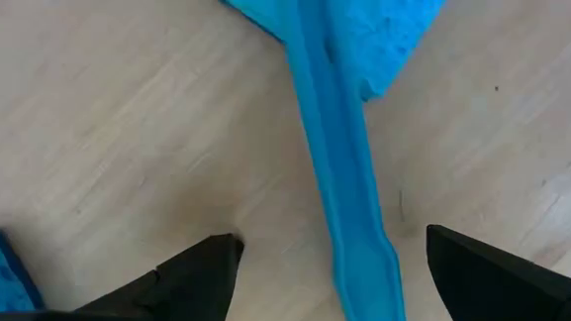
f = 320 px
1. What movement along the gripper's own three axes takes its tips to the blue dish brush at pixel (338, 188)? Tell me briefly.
2mm right, 21mm up and 9mm back.
